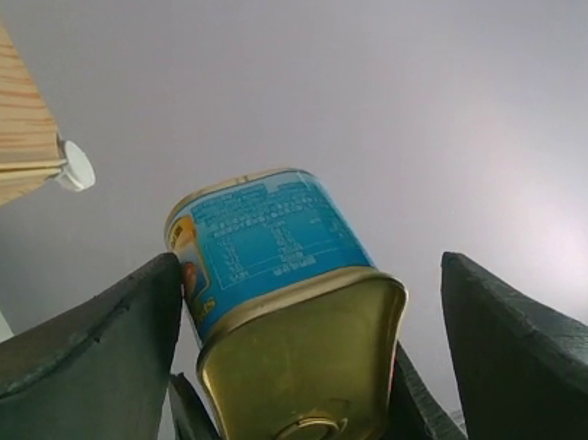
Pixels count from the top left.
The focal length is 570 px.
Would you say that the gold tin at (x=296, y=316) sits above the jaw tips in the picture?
No.

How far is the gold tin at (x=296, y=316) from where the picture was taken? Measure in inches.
Approx. 5.3 inches.

